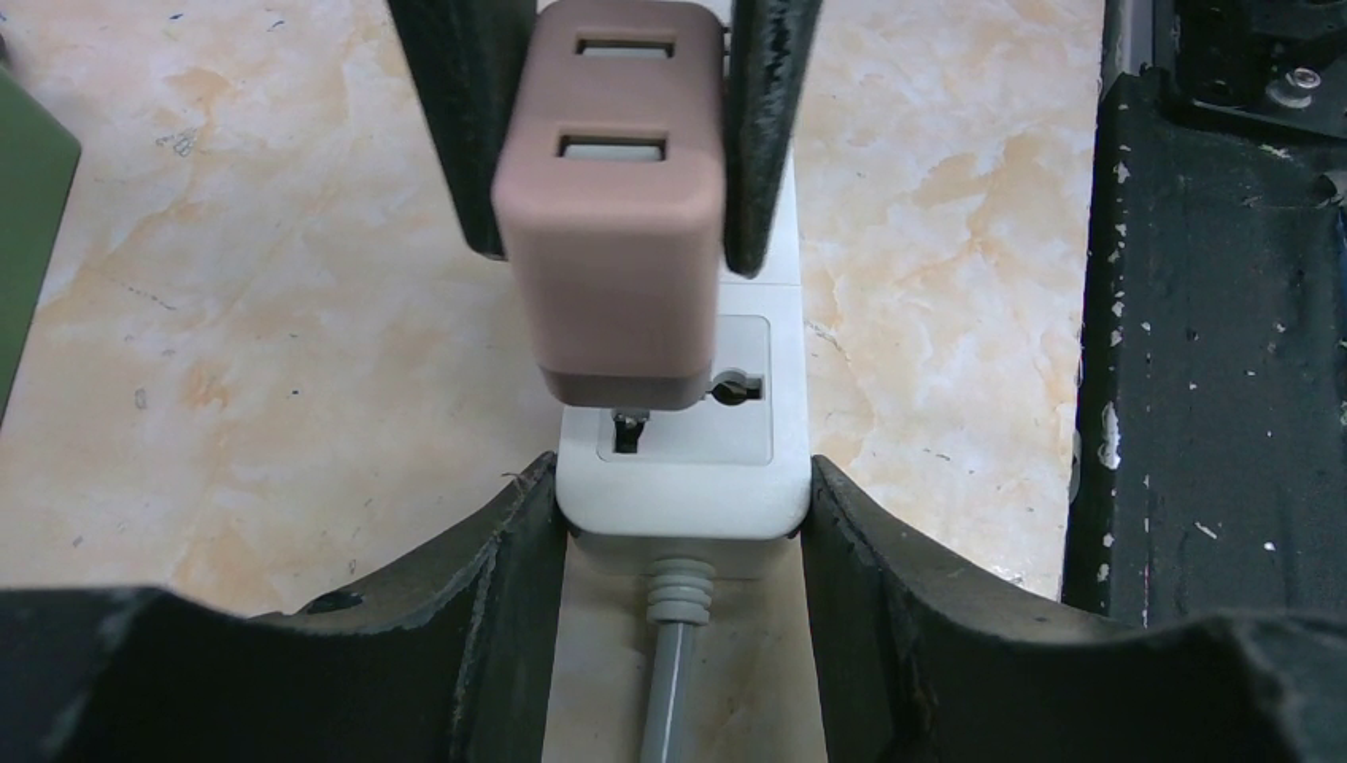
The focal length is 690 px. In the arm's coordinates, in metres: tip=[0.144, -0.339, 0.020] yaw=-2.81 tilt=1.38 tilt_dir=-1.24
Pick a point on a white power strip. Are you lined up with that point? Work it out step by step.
White power strip: at (714, 477)
Where the gripper would land if lowered straight down: (684, 470)
Error right in the picture ≈ 0.006 m
Error up in the picture ≈ -0.010 m
Picture right, in the arm's axes = (cos(yaw), sin(yaw)) = (cos(-2.81), sin(-2.81)) = (-0.946, -0.326)
Picture up, in the arm's axes = (-sin(yaw), cos(yaw)) = (0.326, -0.946)
Move = error right × picture right + error up × picture up = 0.006 × (-0.946, -0.326) + (-0.010) × (0.326, -0.946) = (-0.009, 0.008) m
Target = tip + move = (0.144, -0.339) + (-0.009, 0.008) = (0.135, -0.331) m
Length of the move = √((-0.009)² + 0.008²) = 0.012 m
Lined up (within 0.02 m)? 0.012 < 0.02, so yes
